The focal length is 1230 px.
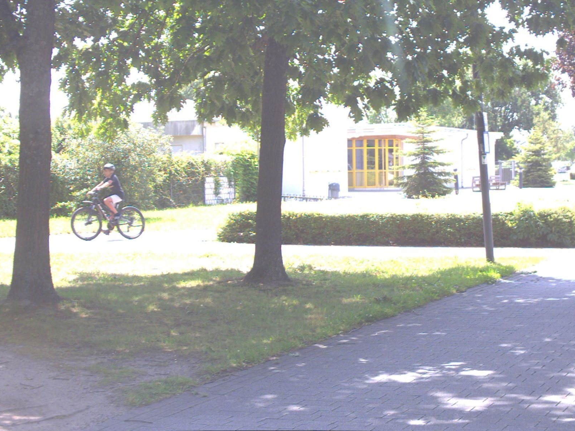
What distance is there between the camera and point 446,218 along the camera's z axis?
23.4 meters

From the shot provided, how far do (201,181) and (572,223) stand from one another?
2057cm

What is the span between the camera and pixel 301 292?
584 inches

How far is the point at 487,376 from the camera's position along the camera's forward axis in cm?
934

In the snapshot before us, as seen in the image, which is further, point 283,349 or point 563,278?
point 563,278

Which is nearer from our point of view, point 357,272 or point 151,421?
point 151,421

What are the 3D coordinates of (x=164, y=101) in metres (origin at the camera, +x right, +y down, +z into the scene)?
(-1.86, -1.70, 18.55)

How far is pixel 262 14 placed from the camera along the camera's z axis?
12.0 m

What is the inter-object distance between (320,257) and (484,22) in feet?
22.0

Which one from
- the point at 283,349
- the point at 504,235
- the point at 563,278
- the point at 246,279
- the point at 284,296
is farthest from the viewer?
the point at 504,235

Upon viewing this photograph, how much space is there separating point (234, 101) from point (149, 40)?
145 cm

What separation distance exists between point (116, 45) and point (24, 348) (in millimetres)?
7091

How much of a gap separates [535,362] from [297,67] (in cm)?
701

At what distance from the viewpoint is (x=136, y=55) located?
17037 millimetres

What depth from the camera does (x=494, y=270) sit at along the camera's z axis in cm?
1794

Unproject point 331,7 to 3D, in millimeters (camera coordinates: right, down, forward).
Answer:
(422, -2012, 11957)

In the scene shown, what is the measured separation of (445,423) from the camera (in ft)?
25.2

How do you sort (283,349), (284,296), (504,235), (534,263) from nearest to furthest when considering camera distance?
1. (283,349)
2. (284,296)
3. (534,263)
4. (504,235)

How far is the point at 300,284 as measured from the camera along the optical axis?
15481mm

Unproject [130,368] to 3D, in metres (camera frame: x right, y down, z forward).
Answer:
(-1.27, 1.24, 10.00)

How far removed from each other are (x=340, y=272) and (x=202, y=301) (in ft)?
14.4

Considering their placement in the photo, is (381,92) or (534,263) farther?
(534,263)

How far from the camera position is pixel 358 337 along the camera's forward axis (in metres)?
11.9
